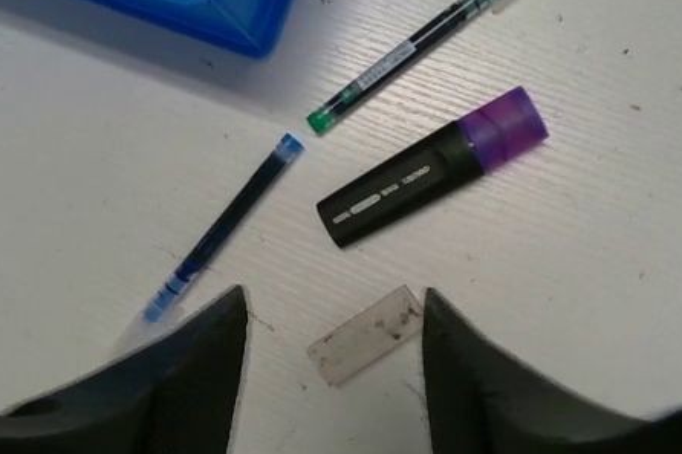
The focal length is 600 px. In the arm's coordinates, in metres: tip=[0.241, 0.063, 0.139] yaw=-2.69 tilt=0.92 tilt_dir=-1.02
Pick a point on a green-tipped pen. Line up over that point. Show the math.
Green-tipped pen: at (442, 19)
Where the gripper would land: (379, 276)
Gap right in the picture: about 0.029 m
Gap up in the picture: about 0.116 m
Picture right, in the arm's axes = (cos(yaw), sin(yaw)) = (cos(-2.69), sin(-2.69)) = (-0.900, -0.436)
Picture up, in the arm's axes = (-sin(yaw), cos(yaw)) = (0.436, -0.900)
Move = gap right * picture right + gap up * picture up = 0.029 * (-0.900, -0.436) + 0.116 * (0.436, -0.900) = (0.024, -0.117) m
Target = tip + move = (0.241, 0.063) + (0.024, -0.117) = (0.265, -0.054) m
Distance to move = sqrt(0.024^2 + (-0.117)^2) = 0.119 m
Lined up already (within 0.02 m)? 0.119 >= 0.02, so no
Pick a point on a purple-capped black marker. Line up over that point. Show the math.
Purple-capped black marker: at (427, 171)
Where the gripper would land: (379, 276)
Gap right in the picture: about 0.023 m
Gap up in the picture: about 0.047 m
Picture right, in the arm's axes = (cos(yaw), sin(yaw)) = (cos(-2.69), sin(-2.69)) = (-0.900, -0.436)
Picture up, in the arm's axes = (-sin(yaw), cos(yaw)) = (0.436, -0.900)
Move = gap right * picture right + gap up * picture up = 0.023 * (-0.900, -0.436) + 0.047 * (0.436, -0.900) = (0.000, -0.052) m
Target = tip + move = (0.241, 0.063) + (0.000, -0.052) = (0.241, 0.011) m
Distance to move = sqrt(0.000^2 + (-0.052)^2) = 0.052 m
Lined up already (within 0.02 m)? 0.052 >= 0.02, so no
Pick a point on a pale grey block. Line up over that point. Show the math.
Pale grey block: at (366, 335)
Where the gripper would land: (379, 276)
Gap right in the picture: about -0.005 m
Gap up in the picture: about -0.026 m
Picture right, in the arm's axes = (cos(yaw), sin(yaw)) = (cos(-2.69), sin(-2.69)) = (-0.900, -0.436)
Picture up, in the arm's axes = (-sin(yaw), cos(yaw)) = (0.436, -0.900)
Move = gap right * picture right + gap up * picture up = -0.005 * (-0.900, -0.436) + (-0.026) * (0.436, -0.900) = (-0.007, 0.026) m
Target = tip + move = (0.241, 0.063) + (-0.007, 0.026) = (0.234, 0.089) m
Distance to move = sqrt((-0.007)^2 + 0.026^2) = 0.027 m
Lined up already (within 0.02 m)? 0.027 >= 0.02, so no
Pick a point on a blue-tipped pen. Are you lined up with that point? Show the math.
Blue-tipped pen: at (220, 233)
Where the gripper would land: (379, 276)
Gap right in the picture: about -0.074 m
Gap up in the picture: about 0.021 m
Picture right, in the arm's axes = (cos(yaw), sin(yaw)) = (cos(-2.69), sin(-2.69)) = (-0.900, -0.436)
Picture up, in the arm's axes = (-sin(yaw), cos(yaw)) = (0.436, -0.900)
Move = gap right * picture right + gap up * picture up = -0.074 * (-0.900, -0.436) + 0.021 * (0.436, -0.900) = (0.076, 0.013) m
Target = tip + move = (0.241, 0.063) + (0.076, 0.013) = (0.317, 0.076) m
Distance to move = sqrt(0.076^2 + 0.013^2) = 0.077 m
Lined up (within 0.02 m)? 0.077 >= 0.02, so no
